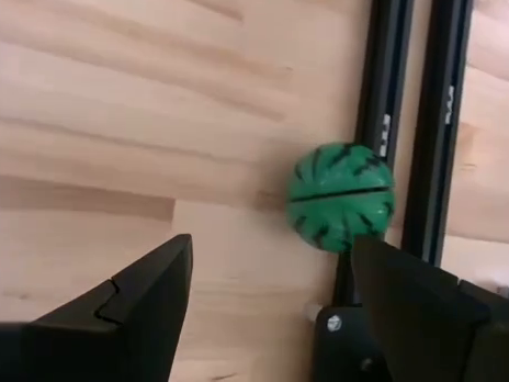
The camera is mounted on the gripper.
| greater camera distance (the dark green striped toy ball, the black edge rail seen at x=433, y=205) | black edge rail |
| the dark green striped toy ball span across (cm) | 5.3 |
| real distance the dark green striped toy ball seen at x=340, y=206 to the black edge rail seen at x=433, y=205 (cm) | 10.4 |
